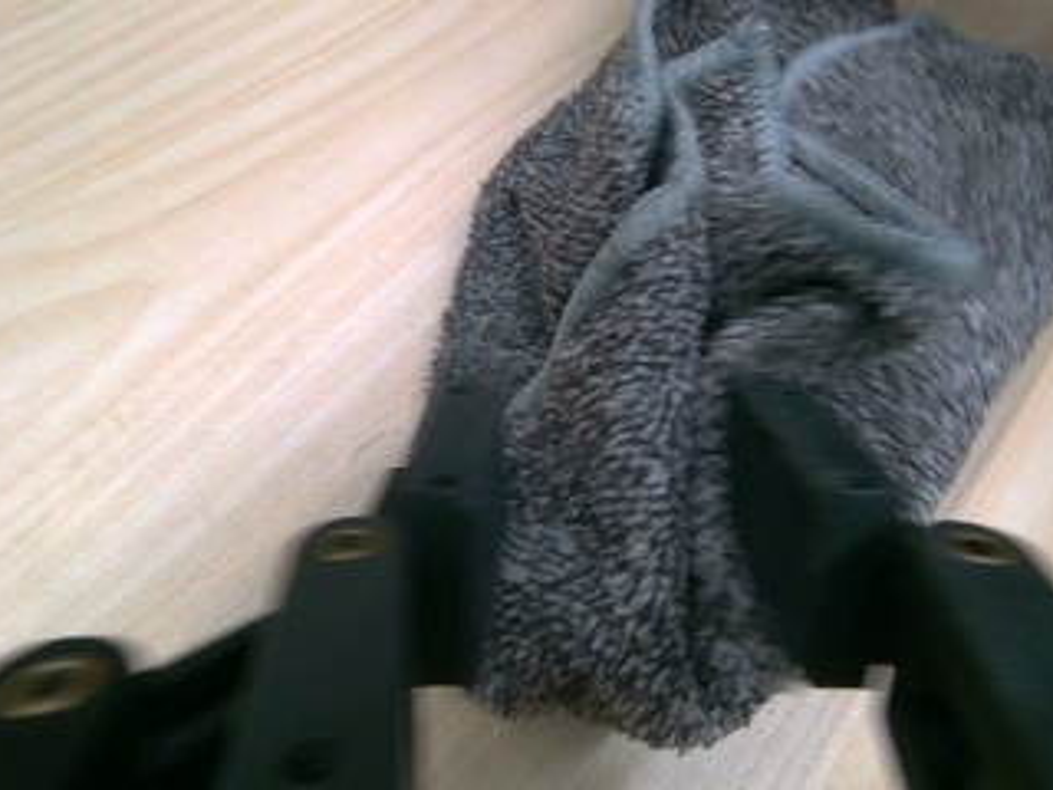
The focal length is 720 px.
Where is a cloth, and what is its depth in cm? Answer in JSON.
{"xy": [814, 192], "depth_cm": 12.2}
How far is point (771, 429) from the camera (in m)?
0.089
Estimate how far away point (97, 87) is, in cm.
17.2
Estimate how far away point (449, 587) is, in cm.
7.6
